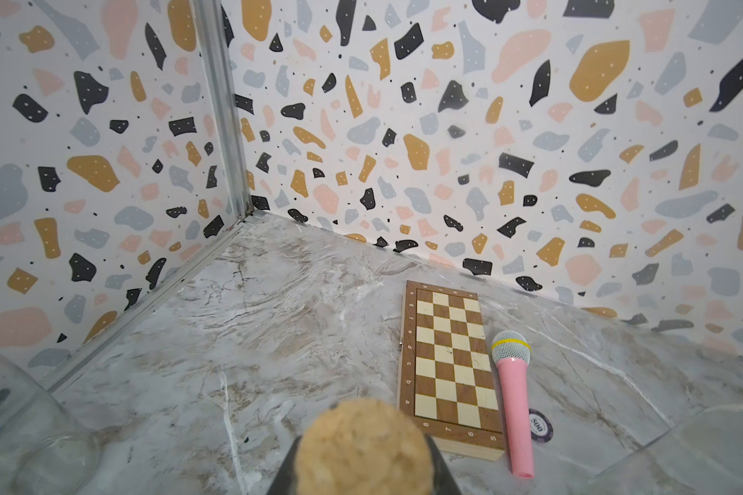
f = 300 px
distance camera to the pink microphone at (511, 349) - 41.5 cm
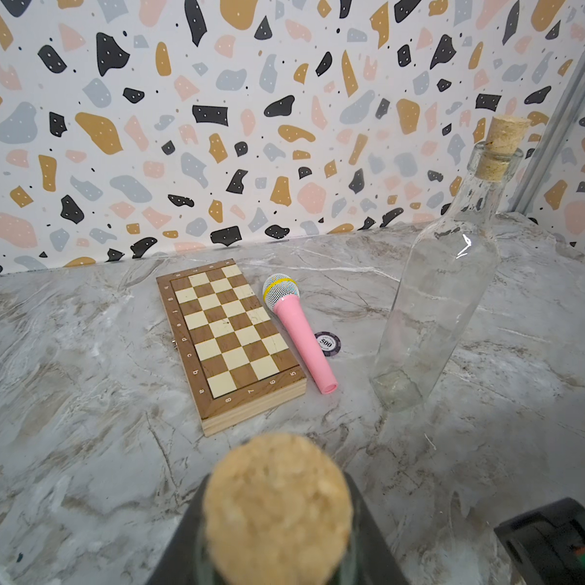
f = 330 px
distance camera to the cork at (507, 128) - 20.3 cm
